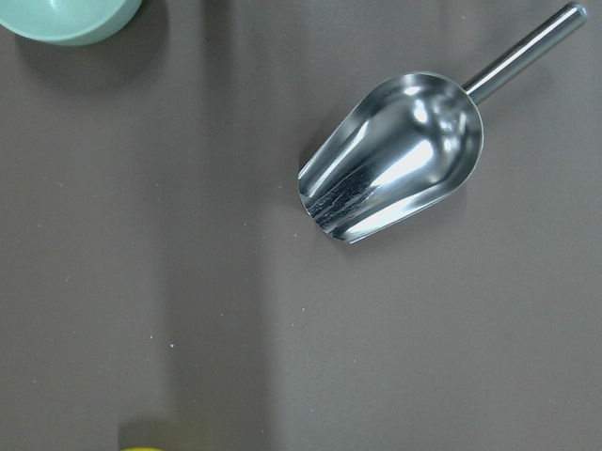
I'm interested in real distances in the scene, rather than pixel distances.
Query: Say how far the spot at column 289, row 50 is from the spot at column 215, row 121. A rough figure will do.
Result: ~0.09 m
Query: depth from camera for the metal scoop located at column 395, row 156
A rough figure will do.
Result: ~0.34 m
